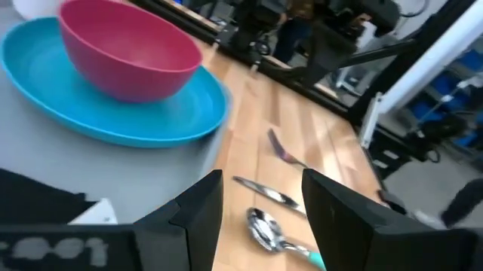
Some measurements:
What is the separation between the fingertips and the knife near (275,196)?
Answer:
216 mm
